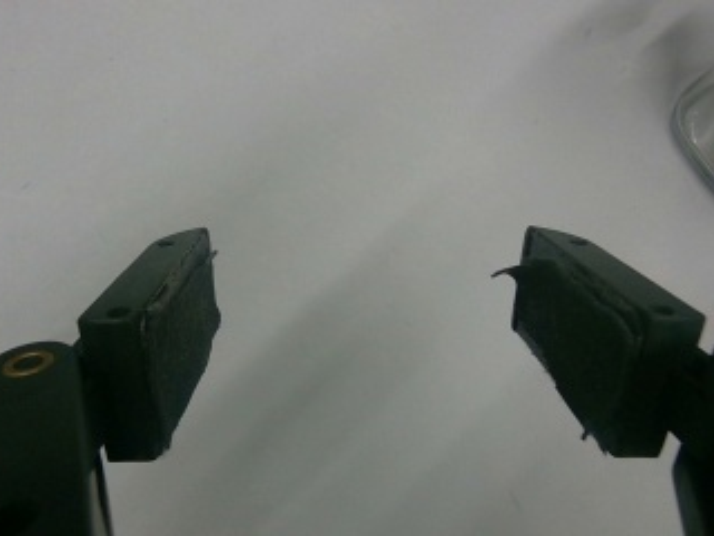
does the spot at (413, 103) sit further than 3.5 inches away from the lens Yes
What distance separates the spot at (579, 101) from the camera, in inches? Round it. 8 inches
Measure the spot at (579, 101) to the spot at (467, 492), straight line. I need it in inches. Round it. 6 inches
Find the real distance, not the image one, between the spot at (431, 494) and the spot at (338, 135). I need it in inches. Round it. 5 inches
